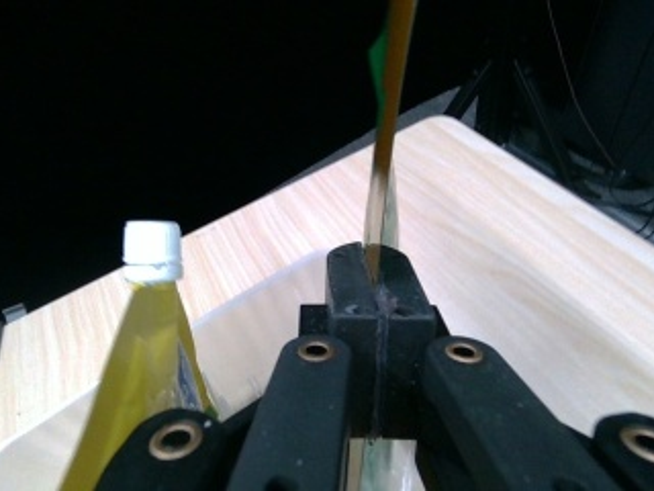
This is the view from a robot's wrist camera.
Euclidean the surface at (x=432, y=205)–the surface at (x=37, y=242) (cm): 76.3
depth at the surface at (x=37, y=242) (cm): 82.5
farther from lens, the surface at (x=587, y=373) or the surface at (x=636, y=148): surface at (x=636, y=148)
